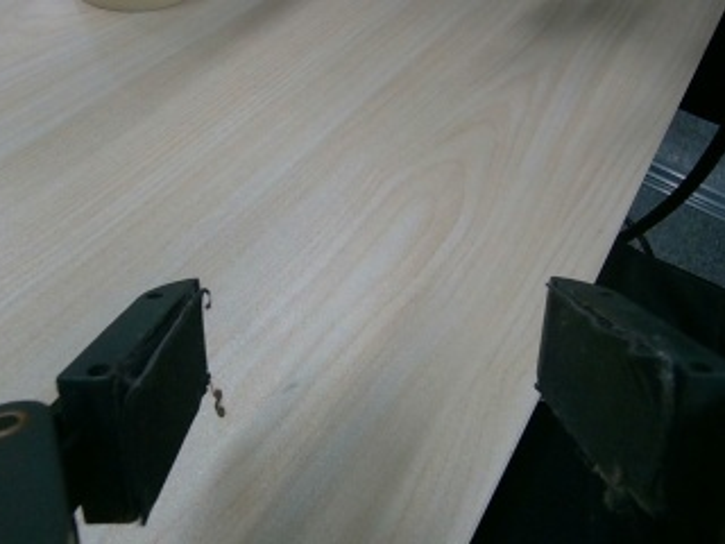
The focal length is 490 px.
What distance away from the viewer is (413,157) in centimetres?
19.0

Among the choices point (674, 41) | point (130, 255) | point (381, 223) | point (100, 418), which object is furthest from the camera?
point (674, 41)

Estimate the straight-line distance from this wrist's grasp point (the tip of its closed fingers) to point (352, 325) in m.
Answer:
0.034

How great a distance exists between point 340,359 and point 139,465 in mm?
77

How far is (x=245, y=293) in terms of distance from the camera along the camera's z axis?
147mm

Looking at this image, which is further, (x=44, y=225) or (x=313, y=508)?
(x=44, y=225)

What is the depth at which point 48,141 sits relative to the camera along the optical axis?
0.170 meters

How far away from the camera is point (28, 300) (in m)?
0.135

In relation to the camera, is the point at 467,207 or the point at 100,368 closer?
the point at 100,368

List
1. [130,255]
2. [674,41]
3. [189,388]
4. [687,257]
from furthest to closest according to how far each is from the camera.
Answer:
[687,257] → [674,41] → [130,255] → [189,388]

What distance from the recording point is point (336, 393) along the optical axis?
0.440 ft

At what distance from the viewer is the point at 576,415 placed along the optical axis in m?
0.085

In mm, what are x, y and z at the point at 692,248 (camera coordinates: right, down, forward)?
(678, -49, 1045)

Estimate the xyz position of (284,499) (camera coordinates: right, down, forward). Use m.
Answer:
(-0.019, 0.055, 0.117)

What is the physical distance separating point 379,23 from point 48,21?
0.493 feet

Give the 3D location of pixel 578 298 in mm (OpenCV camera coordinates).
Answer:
(37, 5, 87)

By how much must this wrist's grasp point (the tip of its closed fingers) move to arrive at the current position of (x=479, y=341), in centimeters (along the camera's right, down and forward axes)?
(3.2, 1.3, 3.6)

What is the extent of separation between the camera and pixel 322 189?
17.5 centimetres

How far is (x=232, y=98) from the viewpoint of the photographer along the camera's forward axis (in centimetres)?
19.6

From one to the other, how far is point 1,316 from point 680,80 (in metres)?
0.298

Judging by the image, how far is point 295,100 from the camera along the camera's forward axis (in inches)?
7.86

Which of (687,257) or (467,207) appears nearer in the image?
(467,207)

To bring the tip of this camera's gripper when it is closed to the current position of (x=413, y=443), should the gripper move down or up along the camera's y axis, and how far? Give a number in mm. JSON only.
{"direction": "down", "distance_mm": 37}

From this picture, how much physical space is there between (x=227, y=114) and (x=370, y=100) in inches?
2.33

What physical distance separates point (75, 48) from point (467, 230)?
0.587 ft

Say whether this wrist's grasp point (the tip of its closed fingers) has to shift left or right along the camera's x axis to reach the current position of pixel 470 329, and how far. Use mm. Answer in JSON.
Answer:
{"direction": "right", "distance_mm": 29}

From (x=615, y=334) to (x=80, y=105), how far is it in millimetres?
195
